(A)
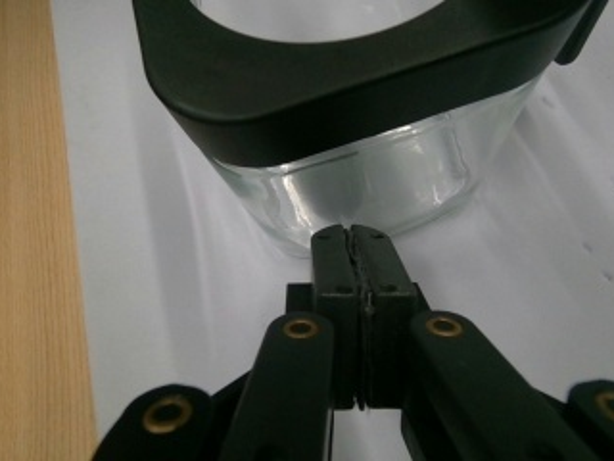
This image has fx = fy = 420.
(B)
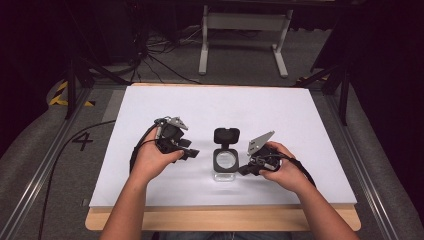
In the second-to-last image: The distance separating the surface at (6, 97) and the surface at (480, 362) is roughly 22.4 cm.
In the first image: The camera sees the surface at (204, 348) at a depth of 13.6 cm.
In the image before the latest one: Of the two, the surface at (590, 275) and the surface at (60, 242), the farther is the surface at (60, 242).
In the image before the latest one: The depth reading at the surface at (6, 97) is 19.2 cm.
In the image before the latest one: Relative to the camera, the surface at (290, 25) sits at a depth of 17.3 cm.
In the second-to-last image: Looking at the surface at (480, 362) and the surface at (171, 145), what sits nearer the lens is the surface at (480, 362).
